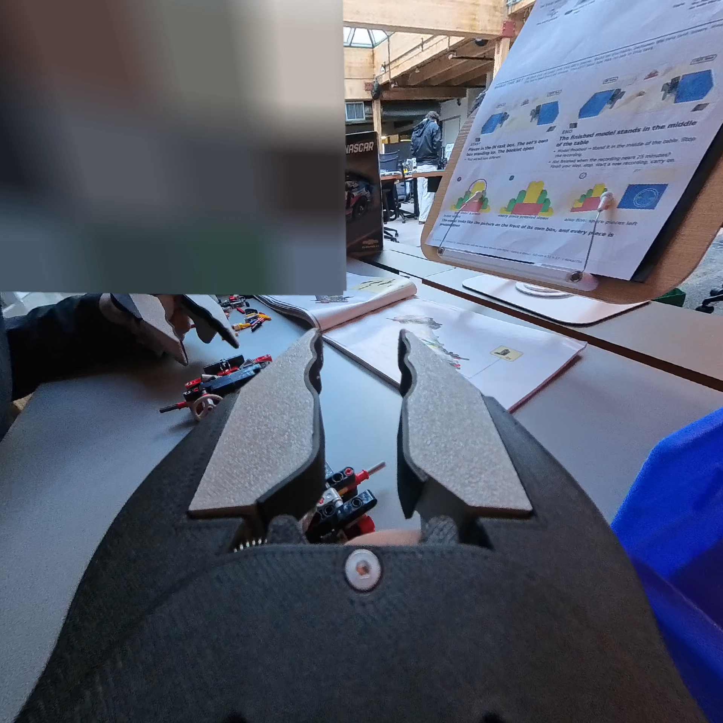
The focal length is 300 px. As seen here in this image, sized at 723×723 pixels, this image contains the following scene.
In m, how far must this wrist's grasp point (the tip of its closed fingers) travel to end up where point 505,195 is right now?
0.381

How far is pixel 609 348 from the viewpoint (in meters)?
0.333

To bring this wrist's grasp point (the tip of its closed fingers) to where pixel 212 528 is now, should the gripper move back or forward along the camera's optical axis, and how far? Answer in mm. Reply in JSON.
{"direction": "back", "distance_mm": 93}

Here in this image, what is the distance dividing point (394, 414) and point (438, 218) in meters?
0.363

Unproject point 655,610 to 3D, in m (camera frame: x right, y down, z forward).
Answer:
(0.101, 0.085, 0.104)

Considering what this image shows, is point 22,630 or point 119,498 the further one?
point 119,498

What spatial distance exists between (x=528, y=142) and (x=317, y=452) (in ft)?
1.611

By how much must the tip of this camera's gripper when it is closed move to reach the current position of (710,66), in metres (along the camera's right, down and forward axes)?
(0.313, -0.251, 0.119)

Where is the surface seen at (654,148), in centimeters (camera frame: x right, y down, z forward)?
(28.5, -20.7, 29.4)

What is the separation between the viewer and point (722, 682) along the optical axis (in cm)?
9.0

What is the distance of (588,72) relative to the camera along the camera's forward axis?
34.7 centimetres

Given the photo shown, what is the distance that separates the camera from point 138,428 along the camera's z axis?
0.292 m

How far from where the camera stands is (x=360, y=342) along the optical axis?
388 mm

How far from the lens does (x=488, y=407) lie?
0.294ft

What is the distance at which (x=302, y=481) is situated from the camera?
70 millimetres

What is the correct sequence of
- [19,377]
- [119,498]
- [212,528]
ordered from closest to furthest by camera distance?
[212,528], [119,498], [19,377]

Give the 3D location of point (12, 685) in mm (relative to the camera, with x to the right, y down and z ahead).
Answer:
(-163, 151, 142)

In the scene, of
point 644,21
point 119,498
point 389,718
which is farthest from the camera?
point 644,21

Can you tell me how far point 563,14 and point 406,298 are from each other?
0.409 m

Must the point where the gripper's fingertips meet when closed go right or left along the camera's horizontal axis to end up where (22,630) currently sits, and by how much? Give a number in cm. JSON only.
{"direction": "left", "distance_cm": 17.8}

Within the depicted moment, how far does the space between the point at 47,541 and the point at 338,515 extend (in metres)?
0.201

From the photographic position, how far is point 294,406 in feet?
0.291

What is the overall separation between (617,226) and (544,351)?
5.60 inches

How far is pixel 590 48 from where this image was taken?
13.82 inches

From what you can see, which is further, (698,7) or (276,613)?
(698,7)

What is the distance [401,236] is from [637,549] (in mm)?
4582

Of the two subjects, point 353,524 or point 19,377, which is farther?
point 19,377
